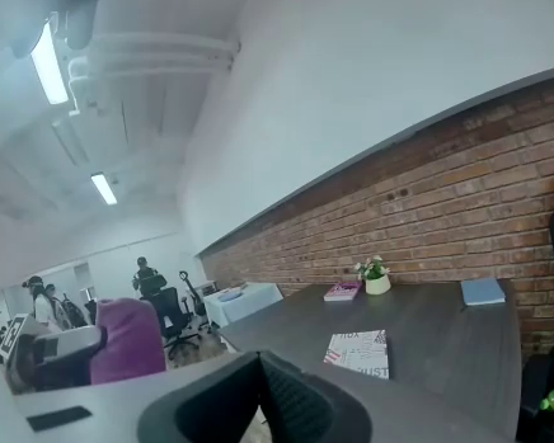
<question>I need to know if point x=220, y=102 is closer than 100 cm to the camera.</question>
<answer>nope</answer>
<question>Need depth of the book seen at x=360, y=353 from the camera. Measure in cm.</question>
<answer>42.5 cm</answer>
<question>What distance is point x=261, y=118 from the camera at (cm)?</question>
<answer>138.4 cm</answer>
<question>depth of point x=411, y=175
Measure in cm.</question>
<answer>81.7 cm</answer>
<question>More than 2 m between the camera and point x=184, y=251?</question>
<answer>yep</answer>
